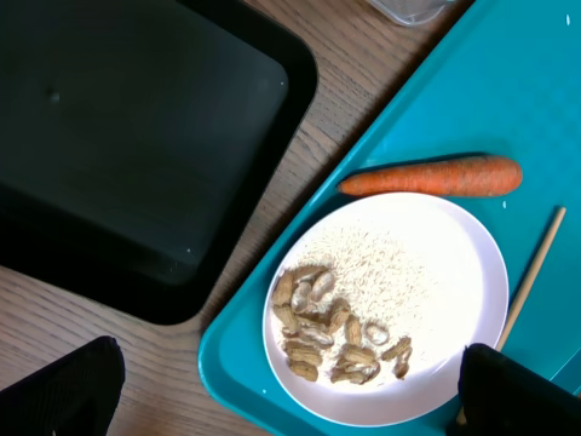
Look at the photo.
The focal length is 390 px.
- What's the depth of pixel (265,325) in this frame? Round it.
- 11 inches
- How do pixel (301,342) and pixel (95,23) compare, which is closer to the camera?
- Pixel (95,23)
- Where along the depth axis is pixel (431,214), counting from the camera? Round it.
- 11 inches
